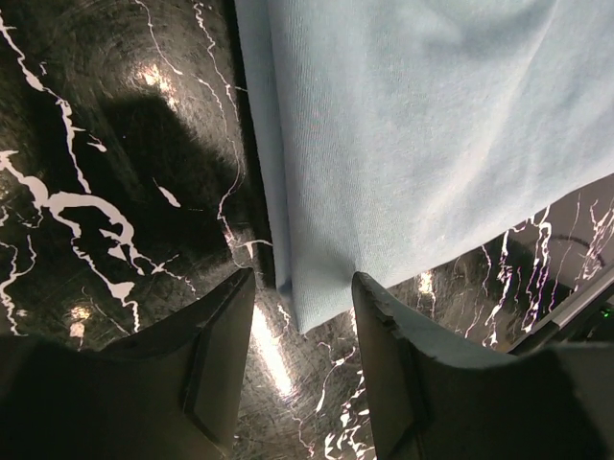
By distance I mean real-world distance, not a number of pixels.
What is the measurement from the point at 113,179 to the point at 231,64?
0.06 metres

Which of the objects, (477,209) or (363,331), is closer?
(363,331)

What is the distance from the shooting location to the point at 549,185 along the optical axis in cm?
22.2

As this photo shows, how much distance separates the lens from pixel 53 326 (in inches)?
5.13

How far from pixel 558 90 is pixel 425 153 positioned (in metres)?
0.10

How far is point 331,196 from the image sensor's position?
0.14m

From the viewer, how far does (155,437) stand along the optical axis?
0.06m

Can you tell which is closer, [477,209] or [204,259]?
[204,259]

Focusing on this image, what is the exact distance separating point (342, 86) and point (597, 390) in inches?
4.55

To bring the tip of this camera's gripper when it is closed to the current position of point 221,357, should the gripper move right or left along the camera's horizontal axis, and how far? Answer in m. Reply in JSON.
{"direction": "left", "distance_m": 0.021}

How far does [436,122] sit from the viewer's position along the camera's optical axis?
15.5 cm

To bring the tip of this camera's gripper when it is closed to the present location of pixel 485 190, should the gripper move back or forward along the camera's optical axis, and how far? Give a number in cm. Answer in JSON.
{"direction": "forward", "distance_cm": 4.5}

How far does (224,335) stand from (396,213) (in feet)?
0.32

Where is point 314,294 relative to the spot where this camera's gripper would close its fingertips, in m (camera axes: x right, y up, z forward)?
(0.004, -0.007, 0.013)

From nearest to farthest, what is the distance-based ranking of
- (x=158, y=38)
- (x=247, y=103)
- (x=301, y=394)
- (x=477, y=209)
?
(x=158, y=38) → (x=247, y=103) → (x=477, y=209) → (x=301, y=394)

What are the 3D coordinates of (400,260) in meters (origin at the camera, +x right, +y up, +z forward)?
(0.044, -0.013, 0.178)

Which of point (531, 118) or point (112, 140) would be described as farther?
point (531, 118)

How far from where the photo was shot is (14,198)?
0.360ft

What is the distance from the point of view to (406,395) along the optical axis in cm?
7.6

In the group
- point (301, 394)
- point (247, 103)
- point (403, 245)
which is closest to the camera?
point (247, 103)

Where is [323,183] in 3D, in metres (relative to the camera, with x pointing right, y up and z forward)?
(0.006, 0.019, 0.140)

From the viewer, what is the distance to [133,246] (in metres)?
0.13

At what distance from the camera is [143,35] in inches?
4.34

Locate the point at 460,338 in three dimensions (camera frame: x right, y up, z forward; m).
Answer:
(0.034, -0.024, 0.085)

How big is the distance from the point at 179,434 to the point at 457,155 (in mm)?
154

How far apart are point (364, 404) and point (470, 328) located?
112 mm

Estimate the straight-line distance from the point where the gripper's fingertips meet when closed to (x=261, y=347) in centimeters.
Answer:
5.9
